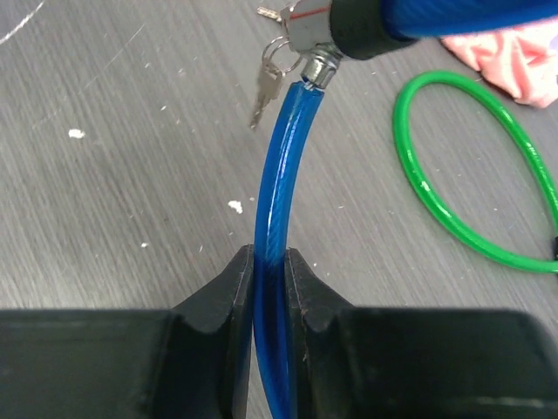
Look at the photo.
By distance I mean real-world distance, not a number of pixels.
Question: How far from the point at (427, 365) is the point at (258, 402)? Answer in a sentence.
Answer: I'd say 7.7 inches.

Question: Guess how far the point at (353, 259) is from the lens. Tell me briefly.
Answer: 9.9 inches.

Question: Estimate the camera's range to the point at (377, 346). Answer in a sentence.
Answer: It's roughly 1.3 inches from the lens.

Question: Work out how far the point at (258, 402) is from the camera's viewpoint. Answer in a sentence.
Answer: The point at (258, 402) sits about 7.8 inches away.

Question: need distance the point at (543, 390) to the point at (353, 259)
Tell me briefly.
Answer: About 8.9 inches, straight-line.

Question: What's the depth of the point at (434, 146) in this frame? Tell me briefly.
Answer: Estimated at 12.8 inches.

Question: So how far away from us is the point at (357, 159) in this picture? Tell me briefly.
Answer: Roughly 11.1 inches.

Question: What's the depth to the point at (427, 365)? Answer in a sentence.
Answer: Its depth is about 1.2 inches.

